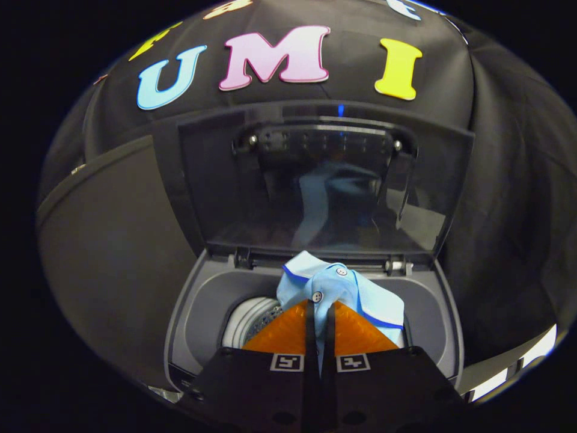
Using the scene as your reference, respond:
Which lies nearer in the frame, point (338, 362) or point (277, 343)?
point (338, 362)

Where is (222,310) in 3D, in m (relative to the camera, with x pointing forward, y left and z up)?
(0.271, 0.113, -0.168)

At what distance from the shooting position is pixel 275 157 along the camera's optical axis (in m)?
0.195

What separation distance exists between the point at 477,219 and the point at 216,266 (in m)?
0.803

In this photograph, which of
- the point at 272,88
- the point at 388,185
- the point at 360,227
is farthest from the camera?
the point at 272,88

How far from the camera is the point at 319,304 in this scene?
129 mm

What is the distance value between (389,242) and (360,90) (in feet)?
1.841

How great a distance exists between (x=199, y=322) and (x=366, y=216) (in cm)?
28.0

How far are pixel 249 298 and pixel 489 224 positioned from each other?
0.761m

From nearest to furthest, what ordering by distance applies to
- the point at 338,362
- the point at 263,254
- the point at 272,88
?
the point at 338,362 < the point at 263,254 < the point at 272,88

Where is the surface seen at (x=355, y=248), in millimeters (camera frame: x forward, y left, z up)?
(242, -86, -47)

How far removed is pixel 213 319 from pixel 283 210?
0.219 meters

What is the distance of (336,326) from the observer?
97 millimetres

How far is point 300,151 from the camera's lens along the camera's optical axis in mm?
187

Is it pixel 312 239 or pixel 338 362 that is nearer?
pixel 338 362

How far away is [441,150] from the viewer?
6.00 inches

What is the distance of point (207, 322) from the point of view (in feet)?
0.770

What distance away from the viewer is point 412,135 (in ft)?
0.501

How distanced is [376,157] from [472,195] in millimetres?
657

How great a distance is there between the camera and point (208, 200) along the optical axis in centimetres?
24.1

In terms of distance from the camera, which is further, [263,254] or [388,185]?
[263,254]

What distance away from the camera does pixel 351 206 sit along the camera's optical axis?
0.212 m

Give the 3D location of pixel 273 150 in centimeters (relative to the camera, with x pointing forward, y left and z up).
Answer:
(19.1, 1.8, 7.7)
